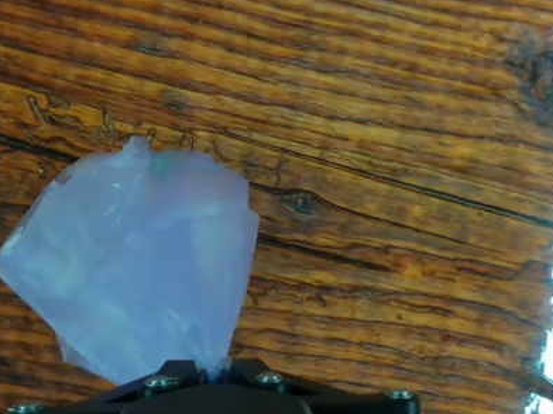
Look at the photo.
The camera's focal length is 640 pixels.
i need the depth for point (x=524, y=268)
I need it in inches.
28.6 inches
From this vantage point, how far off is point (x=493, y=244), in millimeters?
720 millimeters
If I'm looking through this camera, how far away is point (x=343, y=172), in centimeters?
69.3 centimeters
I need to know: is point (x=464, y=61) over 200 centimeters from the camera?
Nope
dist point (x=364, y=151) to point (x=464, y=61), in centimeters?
14.6 centimeters
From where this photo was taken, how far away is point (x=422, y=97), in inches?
27.8 inches
